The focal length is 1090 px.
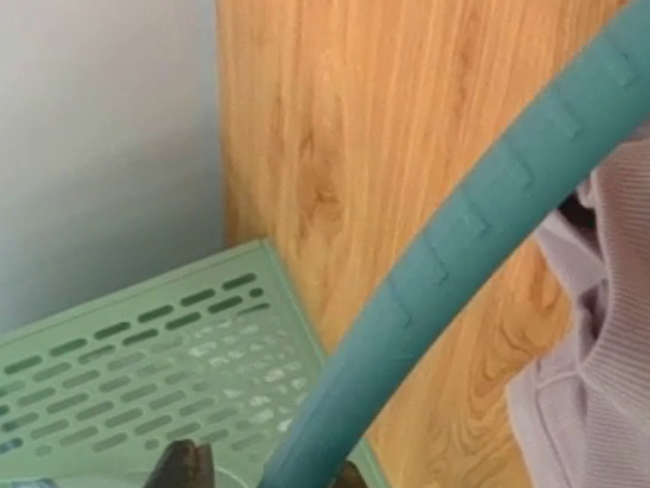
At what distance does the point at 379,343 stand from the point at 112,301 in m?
0.680

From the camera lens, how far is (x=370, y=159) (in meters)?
0.589

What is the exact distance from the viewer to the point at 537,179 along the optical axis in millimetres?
93

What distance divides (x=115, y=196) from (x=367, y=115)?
325mm

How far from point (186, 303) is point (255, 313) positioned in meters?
0.050

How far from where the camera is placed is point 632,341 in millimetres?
276

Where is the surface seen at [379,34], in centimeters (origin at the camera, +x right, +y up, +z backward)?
(2.5, 9.8, -52.5)

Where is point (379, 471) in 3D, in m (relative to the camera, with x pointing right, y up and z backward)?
(0.037, -0.159, -0.747)

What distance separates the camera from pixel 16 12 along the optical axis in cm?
67.3

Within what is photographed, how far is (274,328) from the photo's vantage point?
2.559ft

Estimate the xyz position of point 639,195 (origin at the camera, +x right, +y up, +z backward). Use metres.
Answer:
(0.082, 0.012, -0.292)

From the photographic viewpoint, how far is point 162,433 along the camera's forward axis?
73.7 cm

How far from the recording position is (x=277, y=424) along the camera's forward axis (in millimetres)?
756

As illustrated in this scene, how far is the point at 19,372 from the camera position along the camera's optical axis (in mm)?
730

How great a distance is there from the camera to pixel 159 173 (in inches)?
33.12

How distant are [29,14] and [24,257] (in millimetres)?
225
